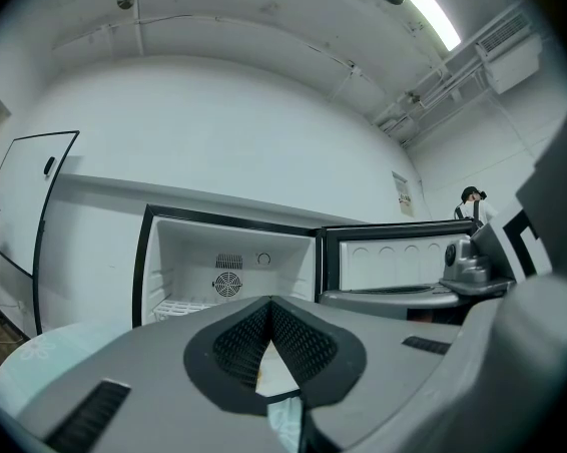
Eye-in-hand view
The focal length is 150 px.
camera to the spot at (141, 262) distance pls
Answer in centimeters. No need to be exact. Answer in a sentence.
The spot at (141, 262) has a depth from the camera of 22 cm.
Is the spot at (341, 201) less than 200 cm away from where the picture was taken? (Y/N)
Y
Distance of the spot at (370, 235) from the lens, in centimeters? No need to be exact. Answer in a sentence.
The camera is separated from the spot at (370, 235) by 32 cm.
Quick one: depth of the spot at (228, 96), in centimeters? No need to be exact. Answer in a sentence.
The z-distance from the camera to the spot at (228, 96) is 98 cm.
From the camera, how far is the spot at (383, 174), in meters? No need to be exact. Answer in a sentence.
The spot at (383, 174) appears at a camera distance of 1.56 m.
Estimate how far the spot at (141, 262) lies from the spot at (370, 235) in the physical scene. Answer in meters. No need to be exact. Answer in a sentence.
The estimated distance from the spot at (141, 262) to the spot at (370, 235) is 0.49 m.
